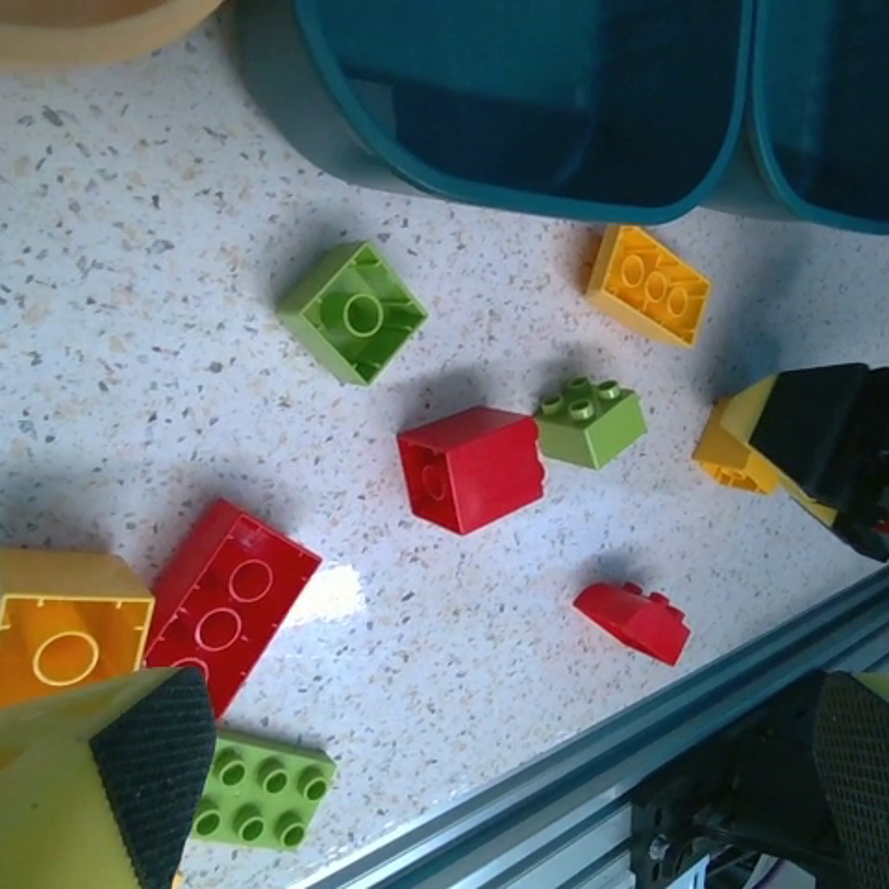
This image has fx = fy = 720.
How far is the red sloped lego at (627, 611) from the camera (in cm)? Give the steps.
Real span ≈ 5.4 cm
Endpoints: (583, 589), (686, 641)
Apparent span = sqrt((686 - 583)^2 + (641 - 589)^2) = 115 px
Depth = focal length * real span / apparent span = 720 * 5.4 / 115 = 33.8 cm
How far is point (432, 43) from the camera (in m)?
0.239
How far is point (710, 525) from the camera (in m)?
0.391
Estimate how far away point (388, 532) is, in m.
0.262
